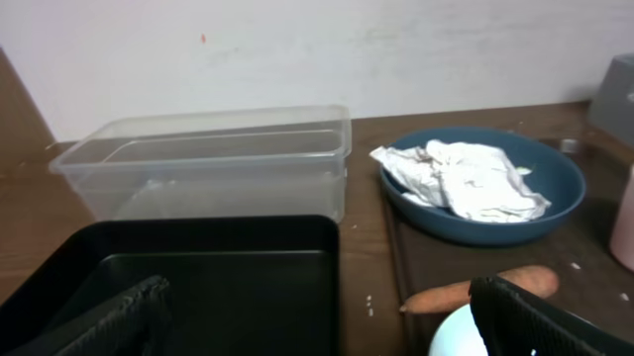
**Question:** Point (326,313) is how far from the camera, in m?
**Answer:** 0.267m

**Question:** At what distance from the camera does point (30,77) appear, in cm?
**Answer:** 58.4cm

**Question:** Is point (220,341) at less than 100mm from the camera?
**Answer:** no

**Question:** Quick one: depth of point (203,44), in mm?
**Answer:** 548mm

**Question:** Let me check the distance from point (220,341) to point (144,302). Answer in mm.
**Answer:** 199mm

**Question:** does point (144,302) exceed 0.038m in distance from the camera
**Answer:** yes

